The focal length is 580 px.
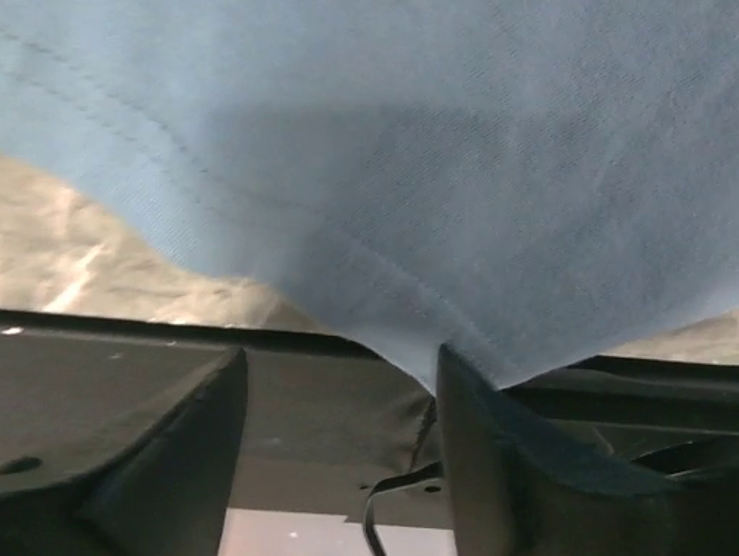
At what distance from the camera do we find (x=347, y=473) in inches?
8.32

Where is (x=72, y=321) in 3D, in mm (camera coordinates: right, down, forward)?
(-79, 12, 150)

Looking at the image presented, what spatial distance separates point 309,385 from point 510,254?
7.3cm

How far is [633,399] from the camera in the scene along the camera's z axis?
173 mm

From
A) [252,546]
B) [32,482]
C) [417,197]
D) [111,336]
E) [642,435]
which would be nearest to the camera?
[32,482]

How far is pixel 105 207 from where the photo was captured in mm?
119

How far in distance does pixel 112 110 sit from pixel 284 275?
51 mm

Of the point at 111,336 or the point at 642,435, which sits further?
the point at 642,435

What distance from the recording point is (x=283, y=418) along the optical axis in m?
0.181

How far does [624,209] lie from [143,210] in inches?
3.92

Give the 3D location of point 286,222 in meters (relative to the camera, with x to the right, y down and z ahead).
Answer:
(-0.018, -0.012, 0.121)

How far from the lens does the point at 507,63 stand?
95mm

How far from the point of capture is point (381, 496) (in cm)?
22.2

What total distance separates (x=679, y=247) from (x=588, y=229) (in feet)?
0.072

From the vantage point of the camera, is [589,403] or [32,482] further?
[589,403]

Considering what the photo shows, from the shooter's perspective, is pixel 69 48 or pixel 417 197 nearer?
pixel 69 48

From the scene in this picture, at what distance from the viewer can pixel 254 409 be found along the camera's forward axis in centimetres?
17.7

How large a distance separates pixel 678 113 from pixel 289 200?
0.073 meters

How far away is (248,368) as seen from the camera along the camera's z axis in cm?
16.1

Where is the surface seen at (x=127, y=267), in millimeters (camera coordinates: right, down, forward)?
(-57, -2, 133)

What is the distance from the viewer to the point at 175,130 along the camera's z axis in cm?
10.5

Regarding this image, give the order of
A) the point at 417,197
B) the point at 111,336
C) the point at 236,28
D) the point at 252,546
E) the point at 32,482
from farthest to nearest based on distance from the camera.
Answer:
the point at 252,546 → the point at 111,336 → the point at 417,197 → the point at 236,28 → the point at 32,482

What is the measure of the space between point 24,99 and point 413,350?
0.103 m
